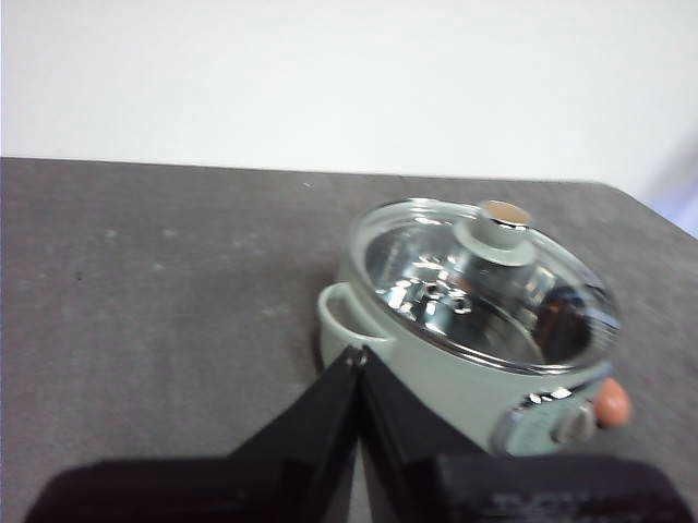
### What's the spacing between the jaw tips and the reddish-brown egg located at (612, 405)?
44.4 centimetres

